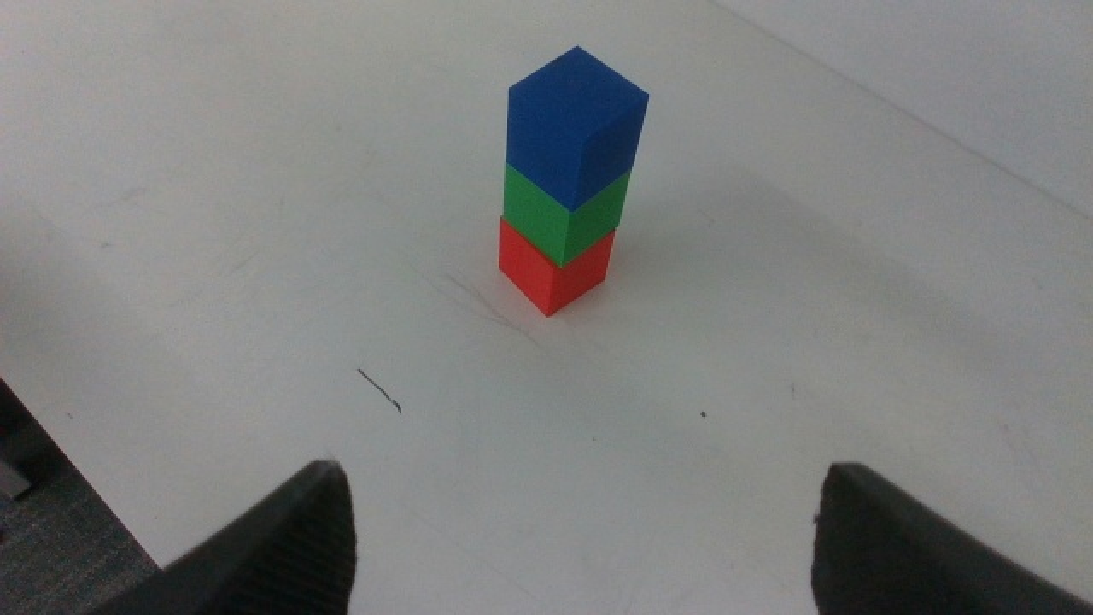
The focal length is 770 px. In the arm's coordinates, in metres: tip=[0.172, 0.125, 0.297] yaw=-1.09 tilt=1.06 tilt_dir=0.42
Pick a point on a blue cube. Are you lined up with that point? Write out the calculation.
Blue cube: pixel (578, 105)
Spot straight below the gripper: below the picture
Error right in the picture: about 0.020 m
Error up in the picture: about 0.263 m
Picture right, in the arm's axes = (cos(yaw), sin(yaw)) = (cos(-1.09), sin(-1.09)) = (0.462, -0.887)
Picture up, in the arm's axes = (-sin(yaw), cos(yaw)) = (0.887, 0.462)
Move = error right * picture right + error up * picture up = 0.020 * (0.462, -0.887) + 0.263 * (0.887, 0.462) = (0.243, 0.104) m
Target = tip + move = (0.172, 0.125) + (0.243, 0.104) = (0.415, 0.229) m
Distance to move = sqrt(0.243^2 + 0.104^2) = 0.264 m
Lined up (within 0.02 m)? 0.264 >= 0.02, so no
